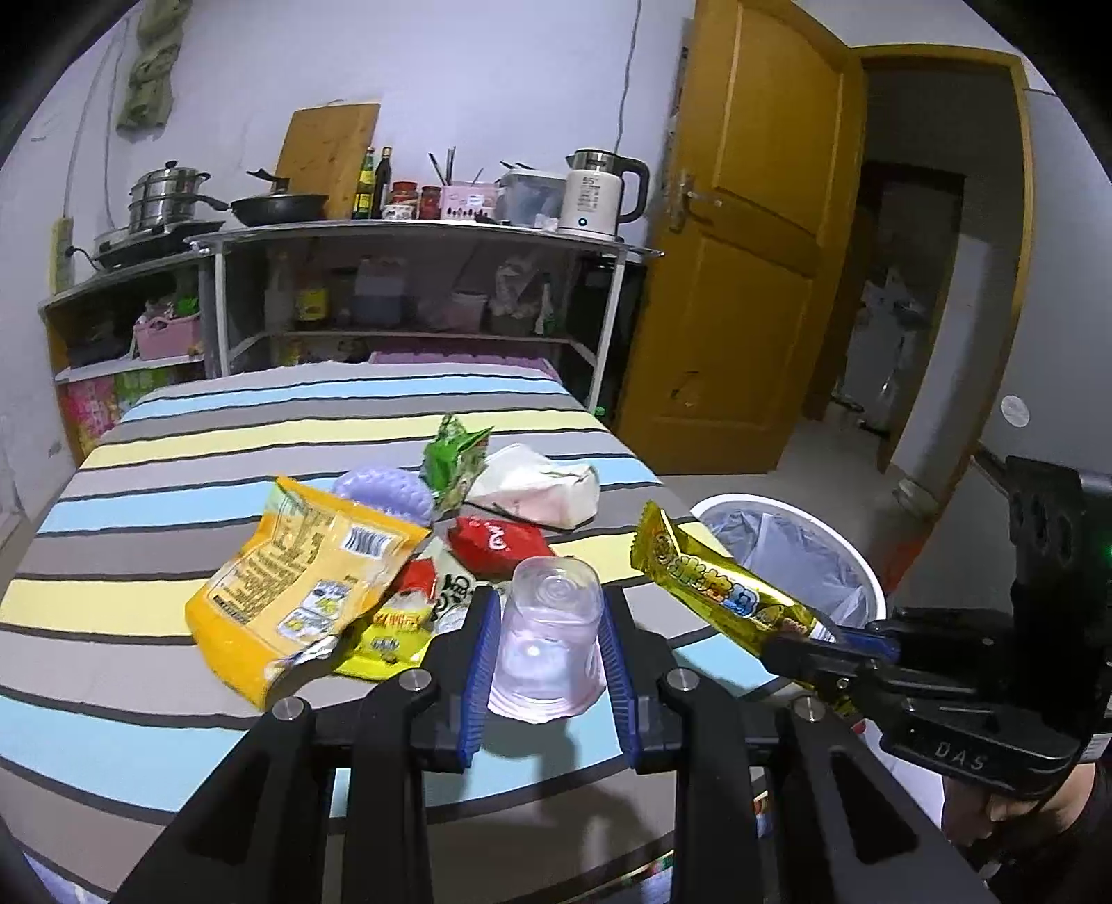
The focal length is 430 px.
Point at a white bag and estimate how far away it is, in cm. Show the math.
Position in the image: (534, 487)
Edge pixels: (483, 470), (597, 504)
Size in pixels = sqrt((597 - 483)^2 + (504 - 470)^2) = 119 px
True size: about 8.6 cm
Depth = focal length * true size / size in pixels = 430 * 8.6 / 119 = 31.1 cm
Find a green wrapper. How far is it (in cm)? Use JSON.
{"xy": [453, 456], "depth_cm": 28.3}
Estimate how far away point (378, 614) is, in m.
0.180
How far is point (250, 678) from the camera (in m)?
0.137
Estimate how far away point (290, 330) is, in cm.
106.4
